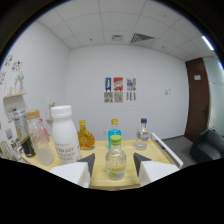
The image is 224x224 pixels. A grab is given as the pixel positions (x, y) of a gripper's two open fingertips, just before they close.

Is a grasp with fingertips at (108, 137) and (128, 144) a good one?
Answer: No

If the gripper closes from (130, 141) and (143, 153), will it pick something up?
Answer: No

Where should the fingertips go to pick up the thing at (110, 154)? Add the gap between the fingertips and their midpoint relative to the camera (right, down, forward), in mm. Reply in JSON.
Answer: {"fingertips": [[98, 148], [131, 157]], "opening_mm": 62, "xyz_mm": [3, 69, 137]}

